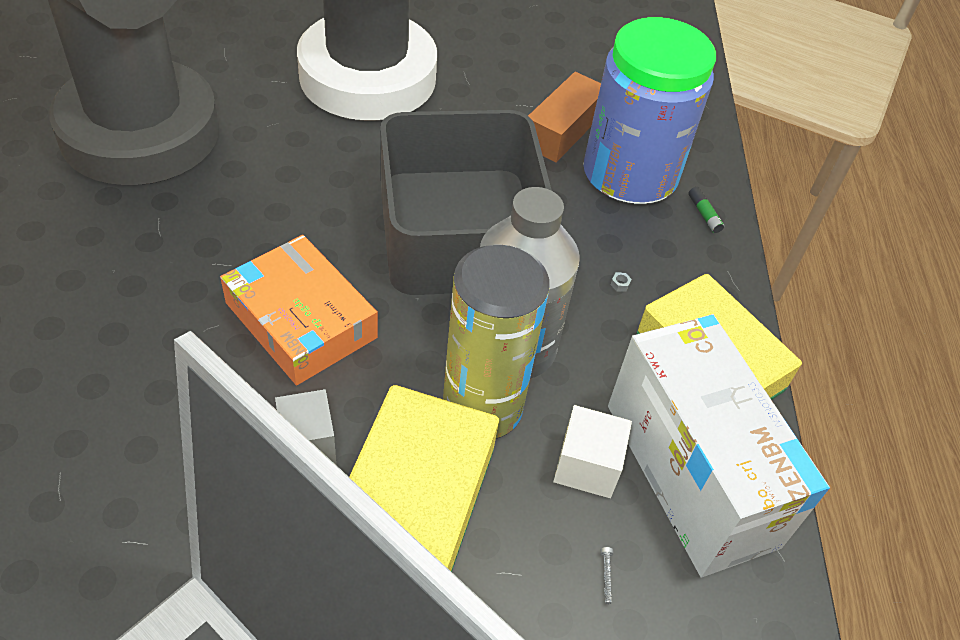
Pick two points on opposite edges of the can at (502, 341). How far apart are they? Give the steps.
Real span: about 5.0 cm
Edge pixels: (449, 330), (535, 349)
Span in the image = sqrt((535 - 449)^2 + (349 - 330)^2) = 88 px
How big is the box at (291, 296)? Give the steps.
Real span: about 9.3 cm
Edge pixels: (258, 257), (343, 356)
Span in the image = sqrt((343 - 258)^2 + (356 - 257)^2) = 130 px
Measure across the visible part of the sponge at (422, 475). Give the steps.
Real span: about 7.2 cm
Edge pixels: (360, 454), (477, 495)
Span in the image = sqrt((477 - 360)^2 + (495 - 454)^2) = 124 px
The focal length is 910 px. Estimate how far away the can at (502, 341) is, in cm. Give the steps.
Depth = focal length * real span / span in the image = 910 * 5.0 / 88 = 51.7 cm
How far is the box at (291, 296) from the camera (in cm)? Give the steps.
Depth = focal length * real span / span in the image = 910 * 9.3 / 130 = 65.1 cm
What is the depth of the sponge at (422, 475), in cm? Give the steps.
Depth = focal length * real span / span in the image = 910 * 7.2 / 124 = 52.8 cm
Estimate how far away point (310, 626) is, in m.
0.413
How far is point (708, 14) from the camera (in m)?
0.919
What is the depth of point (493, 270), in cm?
49.8
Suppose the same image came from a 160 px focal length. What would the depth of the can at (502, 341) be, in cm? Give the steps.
Depth = focal length * real span / span in the image = 160 * 5.0 / 88 = 9.1 cm
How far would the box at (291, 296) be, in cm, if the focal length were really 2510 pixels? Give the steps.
Depth = focal length * real span / span in the image = 2510 * 9.3 / 130 = 179.6 cm
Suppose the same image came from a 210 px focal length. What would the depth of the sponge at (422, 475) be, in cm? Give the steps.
Depth = focal length * real span / span in the image = 210 * 7.2 / 124 = 12.2 cm
